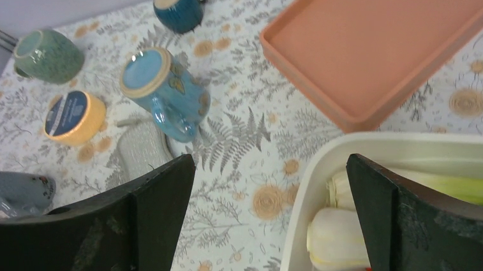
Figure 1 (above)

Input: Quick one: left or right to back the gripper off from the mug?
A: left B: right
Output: B
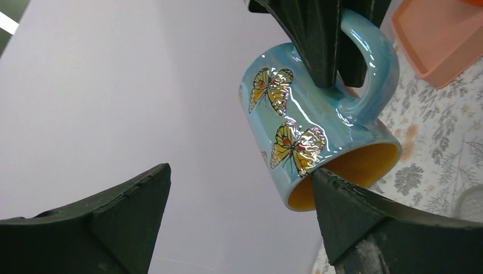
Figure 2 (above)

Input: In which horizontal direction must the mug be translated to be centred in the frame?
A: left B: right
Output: A
